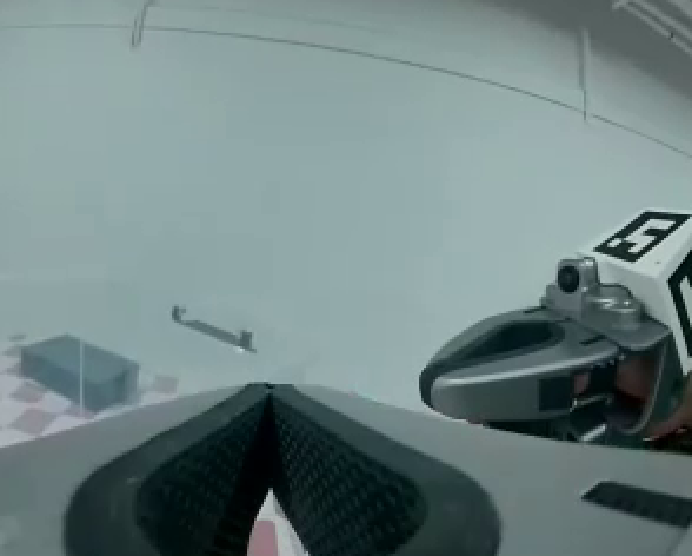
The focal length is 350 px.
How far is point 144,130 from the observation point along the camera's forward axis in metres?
1.43

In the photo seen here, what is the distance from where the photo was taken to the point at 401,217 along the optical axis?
1.75 meters

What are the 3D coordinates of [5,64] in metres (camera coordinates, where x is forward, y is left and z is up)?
(1.173, 1.869, 1.155)

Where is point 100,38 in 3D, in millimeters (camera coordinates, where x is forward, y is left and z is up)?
(1293, 1249, 1241)

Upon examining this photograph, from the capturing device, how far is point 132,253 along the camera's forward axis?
59.48 inches

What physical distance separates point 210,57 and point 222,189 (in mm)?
688

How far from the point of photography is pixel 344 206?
5.532 feet

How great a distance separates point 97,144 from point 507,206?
7.057 feet

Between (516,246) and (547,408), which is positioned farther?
(516,246)

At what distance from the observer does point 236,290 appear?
164.1 centimetres

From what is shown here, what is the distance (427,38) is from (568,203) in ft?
3.96

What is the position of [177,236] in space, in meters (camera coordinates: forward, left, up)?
(1.545, 0.790, 0.181)

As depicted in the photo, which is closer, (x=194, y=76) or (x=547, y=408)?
(x=547, y=408)

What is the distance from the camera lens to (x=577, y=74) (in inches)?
73.58

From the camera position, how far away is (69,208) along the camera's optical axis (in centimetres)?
140.6

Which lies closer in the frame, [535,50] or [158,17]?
[158,17]

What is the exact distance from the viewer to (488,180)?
1819mm

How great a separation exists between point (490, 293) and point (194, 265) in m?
1.52

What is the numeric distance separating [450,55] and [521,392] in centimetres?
200.8

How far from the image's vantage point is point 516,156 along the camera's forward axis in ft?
6.03

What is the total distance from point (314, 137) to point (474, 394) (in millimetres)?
1615
